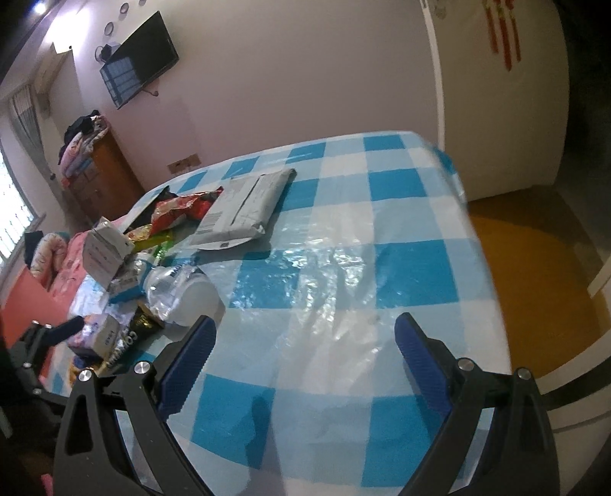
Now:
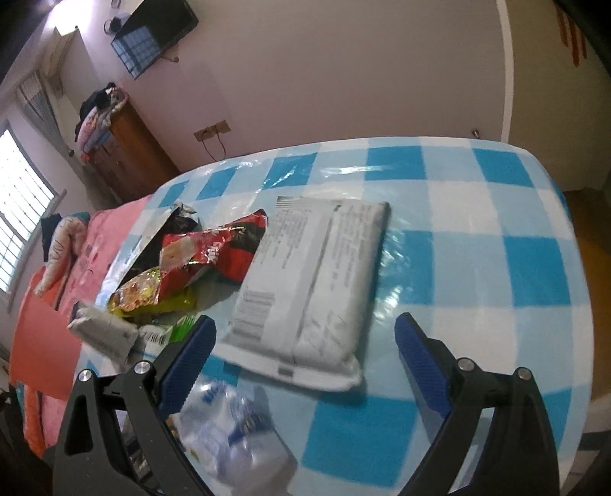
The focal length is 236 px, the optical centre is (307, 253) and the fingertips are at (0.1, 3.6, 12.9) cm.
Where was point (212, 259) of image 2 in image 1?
[188, 205]
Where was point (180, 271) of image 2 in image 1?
[167, 215]
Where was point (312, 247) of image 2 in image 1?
[245, 191]
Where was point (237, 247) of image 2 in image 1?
[204, 200]
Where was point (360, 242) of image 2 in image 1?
[271, 182]
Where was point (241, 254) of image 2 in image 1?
[206, 204]
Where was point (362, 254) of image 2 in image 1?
[271, 186]
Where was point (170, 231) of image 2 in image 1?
[161, 200]
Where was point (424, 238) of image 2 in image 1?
[313, 181]
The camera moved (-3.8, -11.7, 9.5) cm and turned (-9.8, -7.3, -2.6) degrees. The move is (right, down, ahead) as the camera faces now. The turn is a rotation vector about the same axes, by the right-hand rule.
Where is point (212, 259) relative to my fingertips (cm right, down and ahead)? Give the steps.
Same point in image 1: (188, 205)
Lens distortion: too large to triangulate
Depth by eye ≈ 17.7 cm
Right of the camera ≈ -7.6 cm
Down from the camera ≈ 0.5 cm
From the fingertips = (right, down, depth) − fingertips = (-7.6, 0.5, 17.7) − (0.1, 3.6, 12.9) = (-7.7, -3.1, 4.8) cm
Between the fingers? no
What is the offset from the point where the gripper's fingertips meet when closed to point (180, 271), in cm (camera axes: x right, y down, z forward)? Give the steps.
Same point in image 1: (167, 215)
Lens distortion: too large to triangulate
Depth by eye ≈ 17.9 cm
Right of the camera ≈ -10.8 cm
Down from the camera ≈ 1.5 cm
From the fingertips = (right, down, depth) − fingertips = (-10.8, 1.5, 17.9) − (0.1, 3.6, 12.9) = (-10.9, -2.1, 5.0) cm
Between the fingers? no
